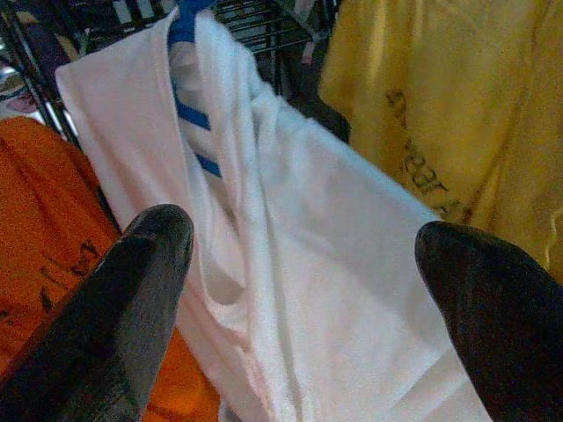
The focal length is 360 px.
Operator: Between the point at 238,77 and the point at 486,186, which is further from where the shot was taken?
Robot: point at 486,186
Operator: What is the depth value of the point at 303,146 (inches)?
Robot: 7.1
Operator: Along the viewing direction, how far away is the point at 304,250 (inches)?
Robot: 8.0
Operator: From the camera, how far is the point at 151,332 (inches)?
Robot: 2.8
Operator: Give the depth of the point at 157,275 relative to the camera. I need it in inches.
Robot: 2.9
